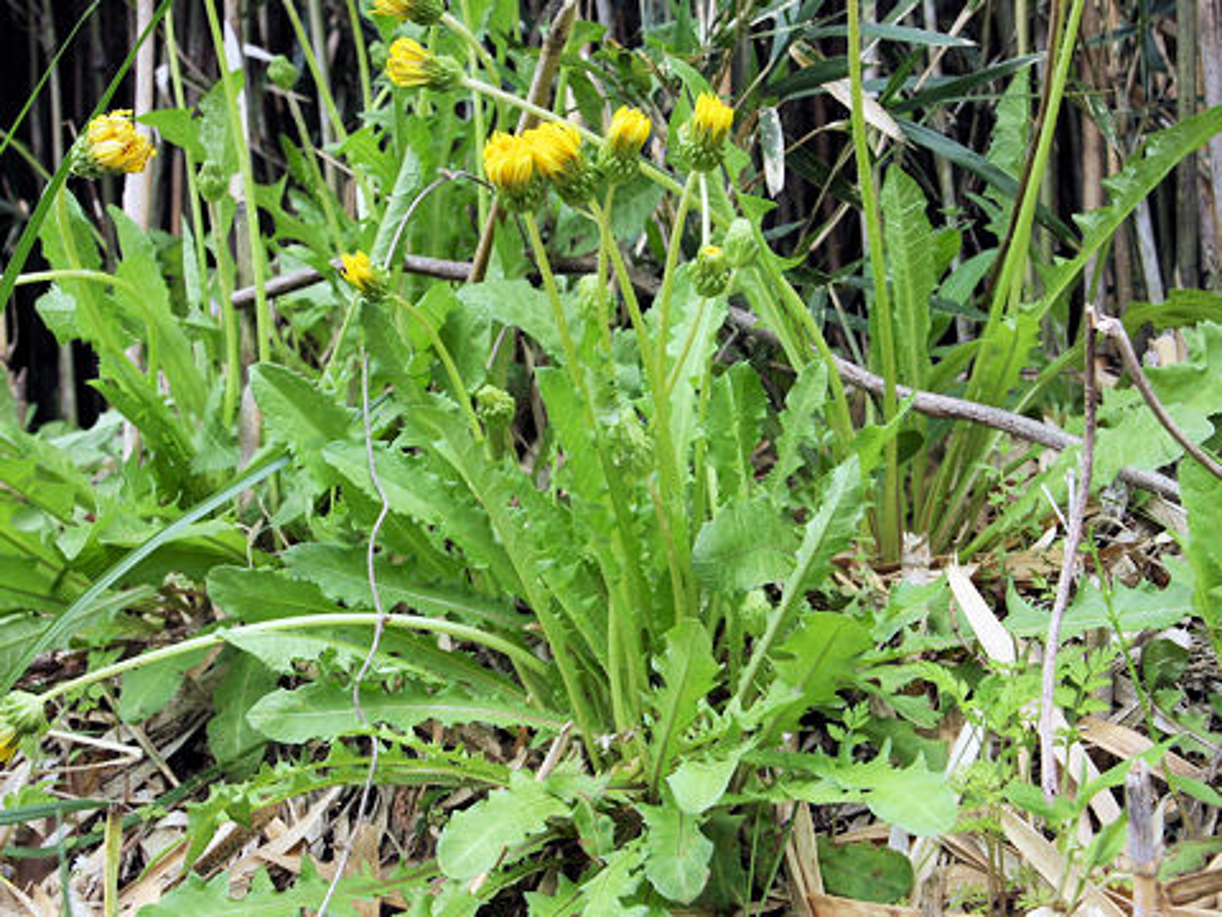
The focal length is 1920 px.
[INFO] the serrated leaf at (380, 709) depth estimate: 104.9 centimetres
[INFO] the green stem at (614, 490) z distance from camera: 101.2 centimetres
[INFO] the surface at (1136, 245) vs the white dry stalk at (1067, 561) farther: the surface at (1136, 245)
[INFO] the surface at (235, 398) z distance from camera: 127.1 centimetres
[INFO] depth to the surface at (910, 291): 118.0 centimetres
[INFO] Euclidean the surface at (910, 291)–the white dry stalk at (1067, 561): 30.0 centimetres
